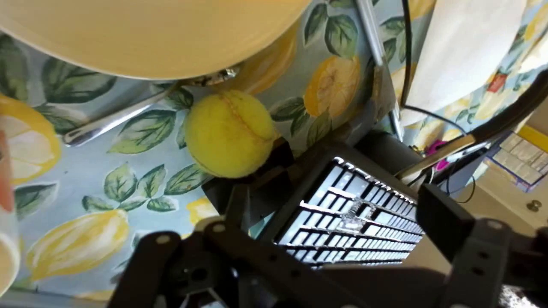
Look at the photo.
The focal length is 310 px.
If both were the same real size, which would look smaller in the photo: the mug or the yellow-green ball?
The yellow-green ball

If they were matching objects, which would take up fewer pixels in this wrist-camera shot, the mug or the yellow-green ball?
The yellow-green ball

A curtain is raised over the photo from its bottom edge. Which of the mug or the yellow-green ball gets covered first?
The mug

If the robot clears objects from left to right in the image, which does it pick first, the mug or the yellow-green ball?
The mug

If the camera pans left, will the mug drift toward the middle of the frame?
Yes

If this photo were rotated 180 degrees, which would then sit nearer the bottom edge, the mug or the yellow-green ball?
The yellow-green ball

